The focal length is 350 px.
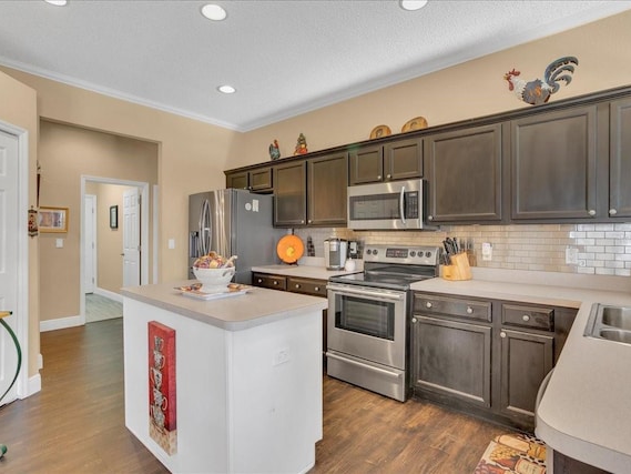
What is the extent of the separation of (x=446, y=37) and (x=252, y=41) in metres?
1.53

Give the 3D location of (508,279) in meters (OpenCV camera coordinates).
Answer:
(1.52, 0.33, 2.76)

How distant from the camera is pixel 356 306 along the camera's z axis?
9.69 ft

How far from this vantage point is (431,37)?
2.74 metres

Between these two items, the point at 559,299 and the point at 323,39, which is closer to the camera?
the point at 559,299

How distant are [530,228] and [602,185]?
0.59m

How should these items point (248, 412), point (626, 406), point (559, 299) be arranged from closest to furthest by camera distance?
point (626, 406)
point (248, 412)
point (559, 299)

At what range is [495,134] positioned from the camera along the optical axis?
257cm

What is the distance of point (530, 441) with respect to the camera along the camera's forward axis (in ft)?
7.14

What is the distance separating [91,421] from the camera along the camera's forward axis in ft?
7.83

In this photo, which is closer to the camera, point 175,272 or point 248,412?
point 248,412

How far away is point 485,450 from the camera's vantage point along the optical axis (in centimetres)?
210

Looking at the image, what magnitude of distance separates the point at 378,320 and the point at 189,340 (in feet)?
5.20

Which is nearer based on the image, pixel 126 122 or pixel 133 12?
pixel 133 12

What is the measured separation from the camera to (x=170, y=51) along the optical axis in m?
2.96

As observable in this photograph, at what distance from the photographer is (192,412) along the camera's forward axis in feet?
5.58

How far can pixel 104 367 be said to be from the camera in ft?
11.0

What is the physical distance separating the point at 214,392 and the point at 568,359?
136 cm

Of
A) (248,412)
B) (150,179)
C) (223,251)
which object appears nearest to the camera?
(248,412)

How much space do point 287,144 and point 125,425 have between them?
3413mm

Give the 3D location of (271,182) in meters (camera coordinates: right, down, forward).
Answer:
(-0.54, -0.66, 4.26)

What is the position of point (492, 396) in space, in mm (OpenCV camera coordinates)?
(1186, 1068, 2341)

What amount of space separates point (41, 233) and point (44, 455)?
3.56 meters
